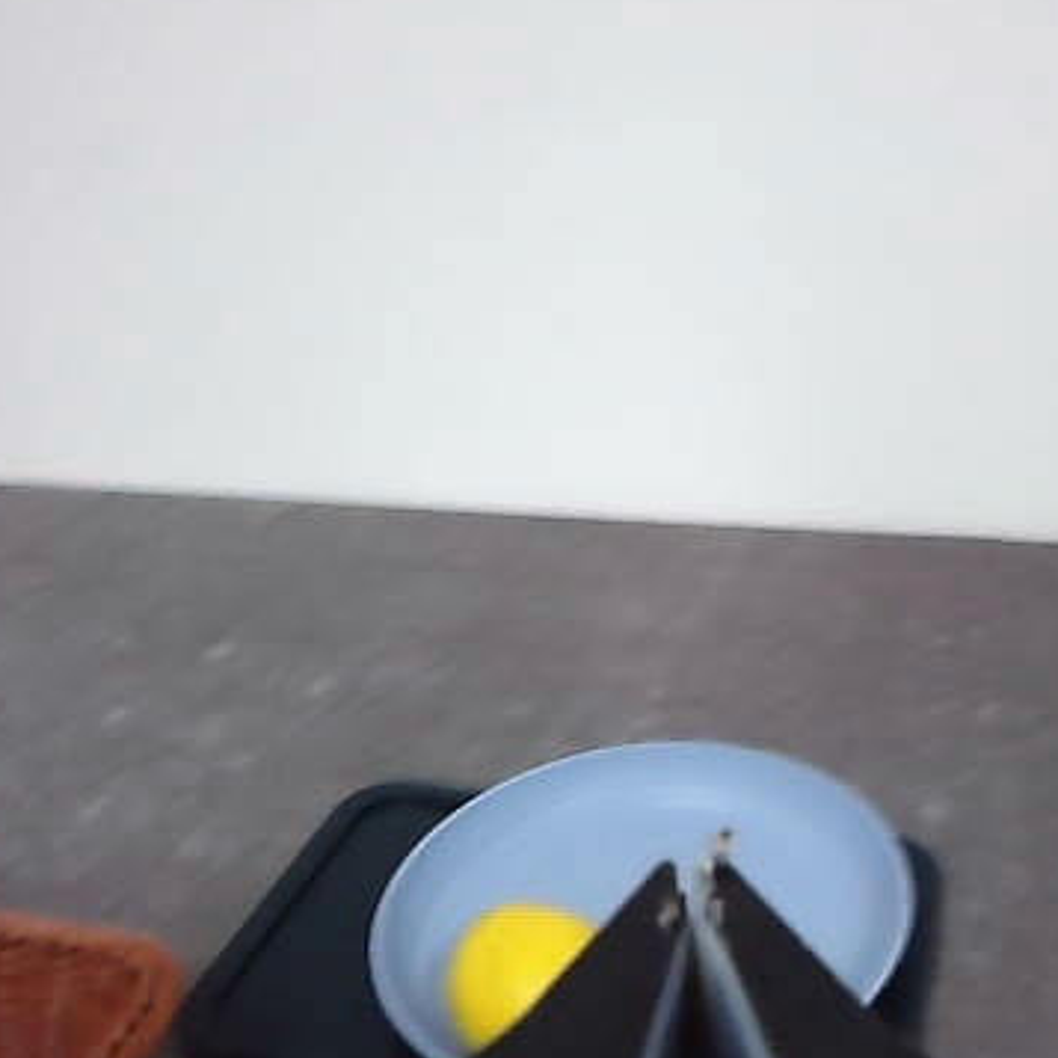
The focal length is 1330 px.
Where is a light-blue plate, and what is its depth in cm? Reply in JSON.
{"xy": [567, 834], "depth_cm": 55.3}
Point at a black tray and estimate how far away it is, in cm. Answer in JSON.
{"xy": [285, 1006], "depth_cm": 49.7}
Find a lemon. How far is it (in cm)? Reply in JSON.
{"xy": [508, 955], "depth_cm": 43.5}
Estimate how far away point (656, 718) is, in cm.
65.4
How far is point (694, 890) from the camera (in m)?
0.124
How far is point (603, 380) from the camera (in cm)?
82.1
